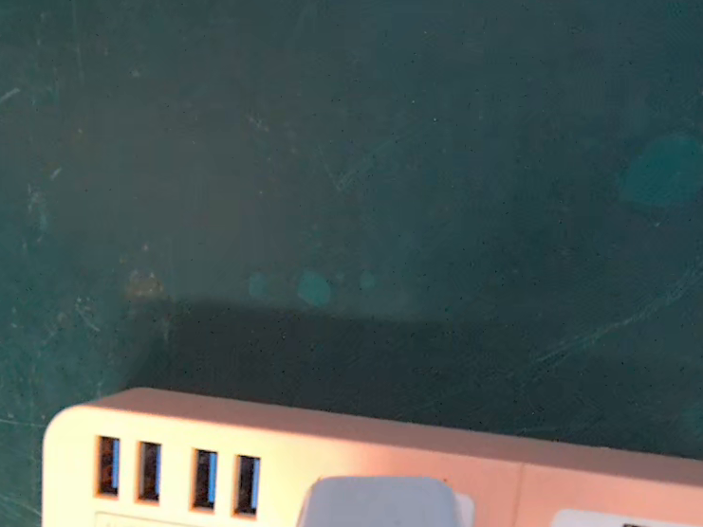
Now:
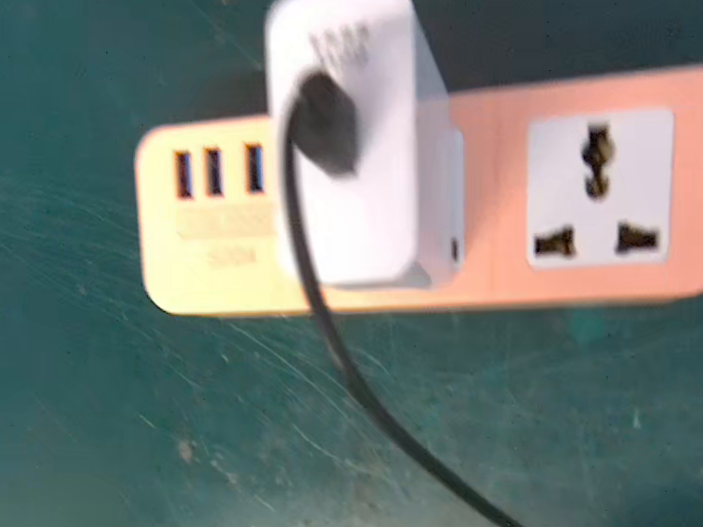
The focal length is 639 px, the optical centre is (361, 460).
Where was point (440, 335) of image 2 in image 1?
hidden
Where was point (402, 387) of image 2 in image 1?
out of view
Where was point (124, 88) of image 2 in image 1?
out of view
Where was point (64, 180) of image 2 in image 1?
out of view
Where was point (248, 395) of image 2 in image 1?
out of view
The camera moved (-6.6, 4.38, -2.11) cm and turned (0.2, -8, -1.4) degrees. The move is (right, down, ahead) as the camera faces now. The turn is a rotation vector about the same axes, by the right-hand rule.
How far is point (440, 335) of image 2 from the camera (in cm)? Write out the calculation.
Same point in image 1: hidden, so can't triangulate
Depth by eye ≈ 20.2 cm
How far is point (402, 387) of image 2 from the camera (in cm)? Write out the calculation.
Same point in image 1: out of view, so can't triangulate
Depth by eye ≈ 20.7 cm
